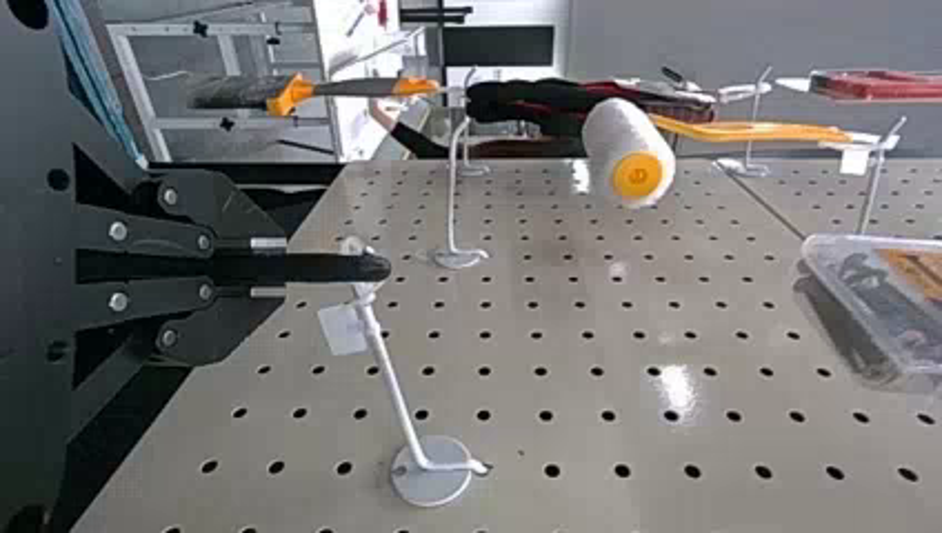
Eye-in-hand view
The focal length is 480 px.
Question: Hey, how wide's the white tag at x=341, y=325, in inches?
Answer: 0.5 inches

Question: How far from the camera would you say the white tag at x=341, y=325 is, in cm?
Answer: 17.0 centimeters

